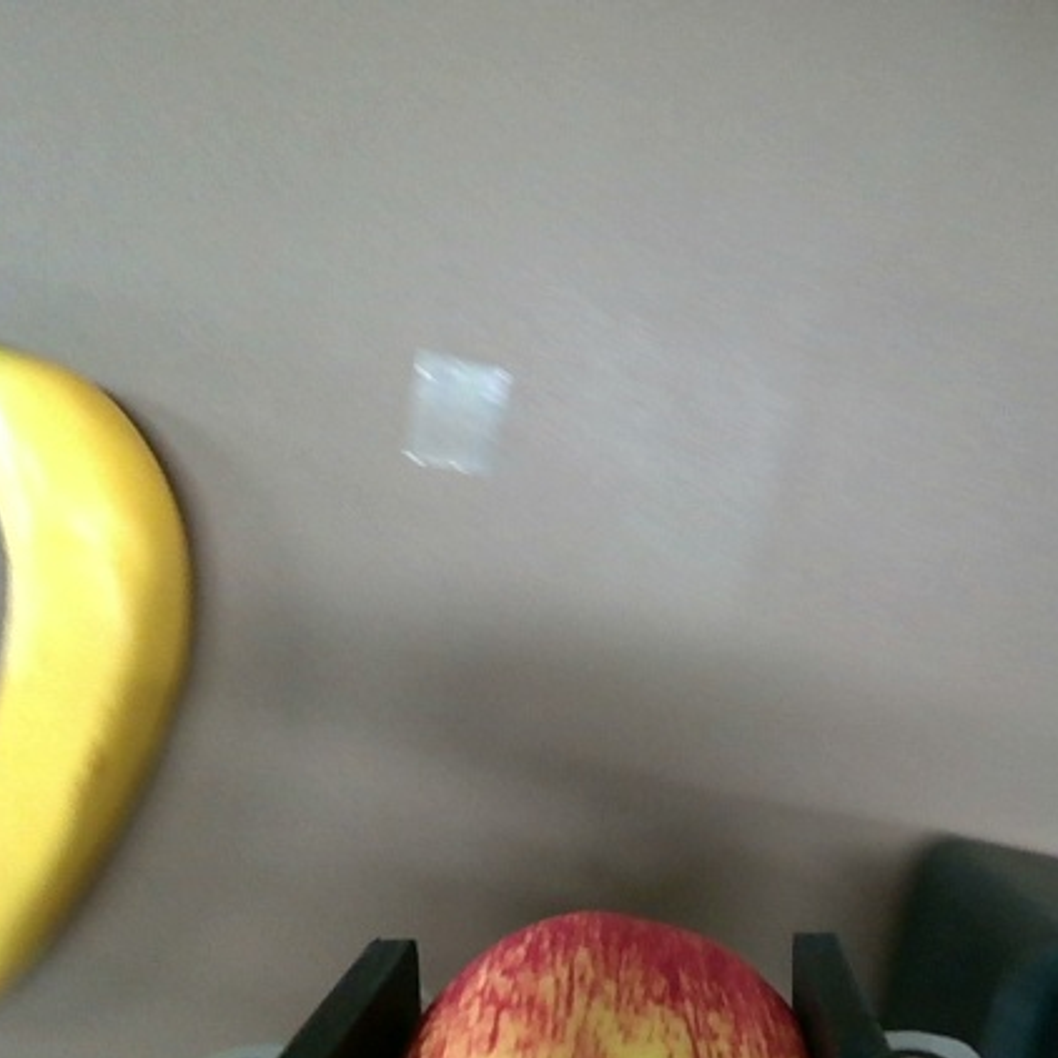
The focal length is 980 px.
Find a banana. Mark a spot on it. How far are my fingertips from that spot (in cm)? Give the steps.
Where the fingertips would meet: pixel (606, 979), depth ~ 16.4 cm
Banana: pixel (21, 828), depth ~ 24.1 cm
Forward = object depth - fingertip depth = 24.1 - 16.4 = 7.7 cm
Right of the fingertips ~ -15.1 cm
Down from the fingertips ~ -0.8 cm
Total distance = sqrt(forward**2 + right**2 + down**2) = sqrt(7.7**2 + (-15.1)**2 + (-0.8)**2) = 17.0 cm
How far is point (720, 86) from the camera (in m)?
0.266
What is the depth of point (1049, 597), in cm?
28.1
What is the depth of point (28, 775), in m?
0.239
